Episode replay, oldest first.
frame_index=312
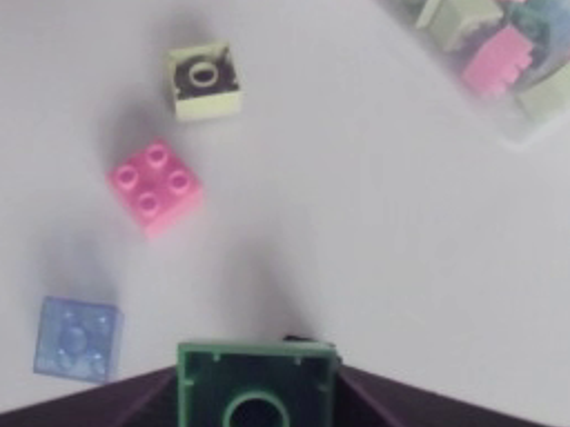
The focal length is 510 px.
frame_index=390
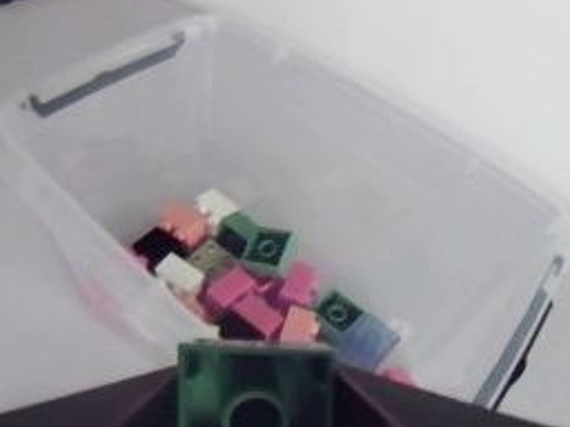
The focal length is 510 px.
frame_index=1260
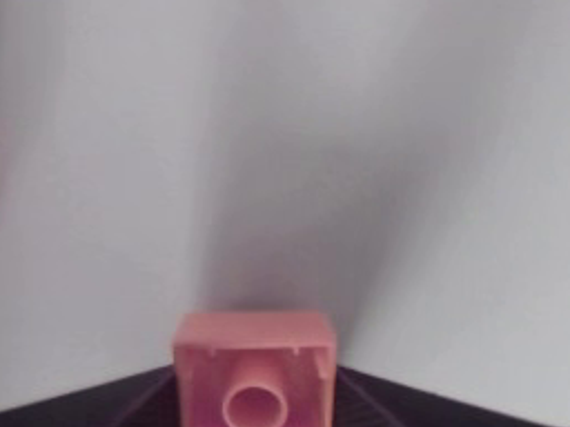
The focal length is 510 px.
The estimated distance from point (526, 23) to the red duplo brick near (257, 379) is 10.5 cm.
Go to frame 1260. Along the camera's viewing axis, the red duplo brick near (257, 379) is 9.5 cm out.
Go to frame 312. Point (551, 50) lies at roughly 20.0 cm from the camera.
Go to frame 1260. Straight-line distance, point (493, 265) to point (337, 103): 5.4 cm.
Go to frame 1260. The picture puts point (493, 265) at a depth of 11.6 cm.
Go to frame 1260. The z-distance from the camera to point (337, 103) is 11.3 cm.
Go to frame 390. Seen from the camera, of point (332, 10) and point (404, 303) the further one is point (332, 10).
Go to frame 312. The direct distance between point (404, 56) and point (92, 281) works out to 20.7 cm.
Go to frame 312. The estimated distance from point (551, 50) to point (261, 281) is 17.0 cm.
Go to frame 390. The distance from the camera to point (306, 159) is 34.2 cm.
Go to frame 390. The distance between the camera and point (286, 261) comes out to 36.2 cm.
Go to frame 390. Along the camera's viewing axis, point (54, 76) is 27.5 cm out.
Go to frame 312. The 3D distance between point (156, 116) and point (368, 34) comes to 13.1 cm.
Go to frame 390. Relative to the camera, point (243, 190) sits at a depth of 39.9 cm.
